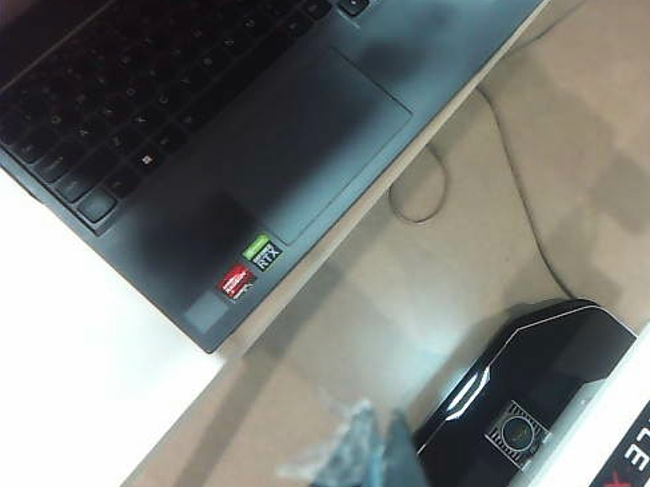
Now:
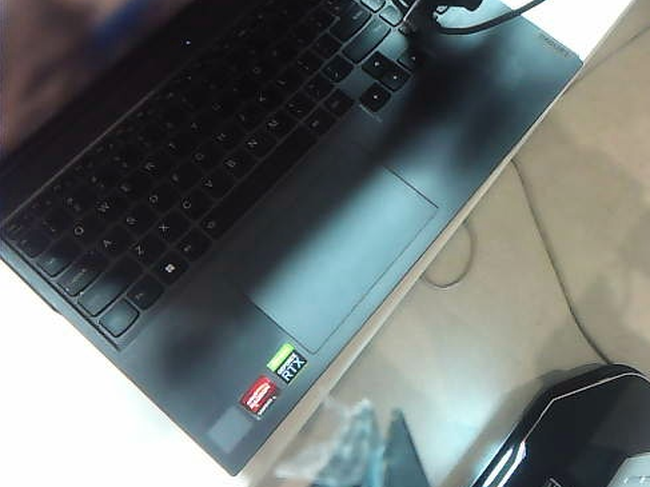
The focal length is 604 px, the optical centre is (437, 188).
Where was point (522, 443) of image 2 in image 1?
[486, 369]
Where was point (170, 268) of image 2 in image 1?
[147, 160]
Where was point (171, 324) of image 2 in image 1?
[149, 213]
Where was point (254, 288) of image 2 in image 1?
[231, 182]
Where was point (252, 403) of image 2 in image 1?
[228, 288]
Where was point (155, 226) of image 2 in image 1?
[132, 118]
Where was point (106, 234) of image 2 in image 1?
[83, 124]
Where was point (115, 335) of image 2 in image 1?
[93, 221]
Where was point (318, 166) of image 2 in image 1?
[295, 68]
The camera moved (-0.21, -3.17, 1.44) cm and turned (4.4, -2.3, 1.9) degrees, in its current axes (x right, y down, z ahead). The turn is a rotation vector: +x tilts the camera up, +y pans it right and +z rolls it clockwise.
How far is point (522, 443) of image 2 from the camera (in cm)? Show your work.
In image 1: (486, 369)
Lens distortion: small
Without the rotation = (486, 369) rotated by (-4.4, 2.3, -1.9) degrees = (519, 420)
Disparity in y = 420 - 443 = -23 px
Pixels from centre = 420 - 188 = 232 px
Depth = (focal length × move down - pixels from centre × move ahead) / disparity = (604 × (-3.17) - 232 × 1.44) / (-23) = (-1914.68 - 334.08) / (-23) = -2248.76 / (-23) = 97.8 cm
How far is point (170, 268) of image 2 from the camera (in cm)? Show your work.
In image 1: (147, 160)
Lens distortion: small
Without the rotation = (147, 160) rotated by (-4.4, 2.3, -1.9) degrees = (176, 216)
Disparity in y = 216 - 268 = -52 px
Pixels from centre = 216 - 188 = 28 px
Depth = (focal length × move down - pixels from centre × move ahead) / disparity = (604 × (-3.17) - 28 × 1.44) / (-52) = (-1914.68 - 40.32) / (-52) = -1955 / (-52) = 37.6 cm
